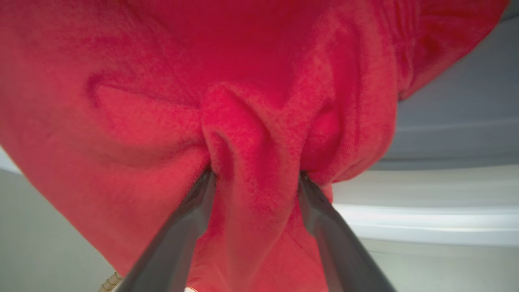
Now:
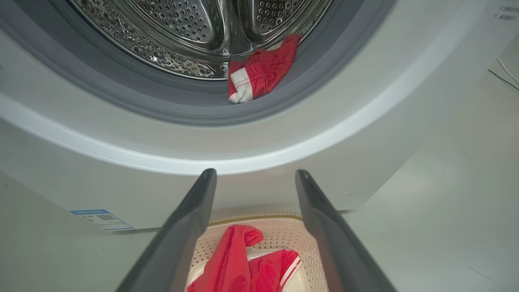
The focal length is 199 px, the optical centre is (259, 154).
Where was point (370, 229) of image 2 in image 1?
[405, 272]
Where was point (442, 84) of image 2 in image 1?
out of view
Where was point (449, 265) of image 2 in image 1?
out of view
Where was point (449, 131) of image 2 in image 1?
out of view
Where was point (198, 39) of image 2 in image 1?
out of view
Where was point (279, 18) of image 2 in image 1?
out of view
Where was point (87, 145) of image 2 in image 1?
out of view
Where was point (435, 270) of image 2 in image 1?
out of view
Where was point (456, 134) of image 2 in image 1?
out of view
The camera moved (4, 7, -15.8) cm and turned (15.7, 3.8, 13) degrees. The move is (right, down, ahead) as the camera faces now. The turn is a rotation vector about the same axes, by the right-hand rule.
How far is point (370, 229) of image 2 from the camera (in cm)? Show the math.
Match in image 1: (405, 272)
Lens distortion: too large to triangulate
Depth by eye: about 47.3 cm
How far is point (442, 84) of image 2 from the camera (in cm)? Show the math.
Match in image 1: out of view, so can't triangulate
Depth by eye: about 20.6 cm
